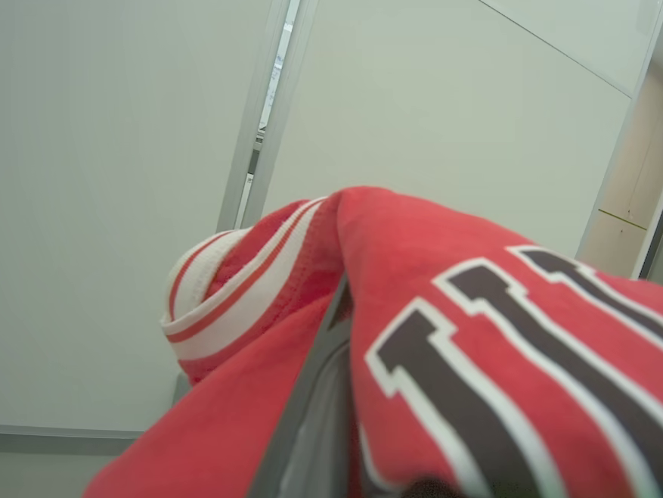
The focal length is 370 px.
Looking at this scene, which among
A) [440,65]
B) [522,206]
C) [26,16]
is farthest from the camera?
[522,206]

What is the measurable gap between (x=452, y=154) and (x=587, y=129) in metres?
0.466

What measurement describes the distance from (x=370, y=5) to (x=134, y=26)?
1.552ft

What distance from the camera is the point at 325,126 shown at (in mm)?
815

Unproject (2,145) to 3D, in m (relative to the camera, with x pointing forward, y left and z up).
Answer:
(0.667, 0.575, 0.181)

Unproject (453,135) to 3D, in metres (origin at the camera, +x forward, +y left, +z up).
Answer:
(0.900, -0.308, 0.286)

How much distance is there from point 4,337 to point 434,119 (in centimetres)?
101.2

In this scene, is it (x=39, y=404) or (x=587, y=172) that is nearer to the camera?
(x=39, y=404)

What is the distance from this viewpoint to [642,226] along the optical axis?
10.633 ft

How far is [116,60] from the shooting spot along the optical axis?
687 millimetres

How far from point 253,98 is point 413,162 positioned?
39.2 cm

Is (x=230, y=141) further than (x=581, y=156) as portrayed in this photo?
No

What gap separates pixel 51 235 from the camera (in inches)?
28.43

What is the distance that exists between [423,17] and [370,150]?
0.327 metres

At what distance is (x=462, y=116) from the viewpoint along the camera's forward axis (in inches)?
35.20

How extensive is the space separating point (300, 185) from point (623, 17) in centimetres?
104.9

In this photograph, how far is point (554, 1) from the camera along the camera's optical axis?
2.910ft

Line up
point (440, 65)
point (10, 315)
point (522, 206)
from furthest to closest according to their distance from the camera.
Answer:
point (522, 206)
point (440, 65)
point (10, 315)

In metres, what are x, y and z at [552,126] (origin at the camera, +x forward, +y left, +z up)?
(0.973, -0.617, 0.344)

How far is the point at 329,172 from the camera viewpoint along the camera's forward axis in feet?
2.752

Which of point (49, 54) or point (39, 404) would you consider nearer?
point (49, 54)

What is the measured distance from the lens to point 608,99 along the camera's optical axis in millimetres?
1008

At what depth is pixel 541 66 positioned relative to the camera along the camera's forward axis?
923 mm
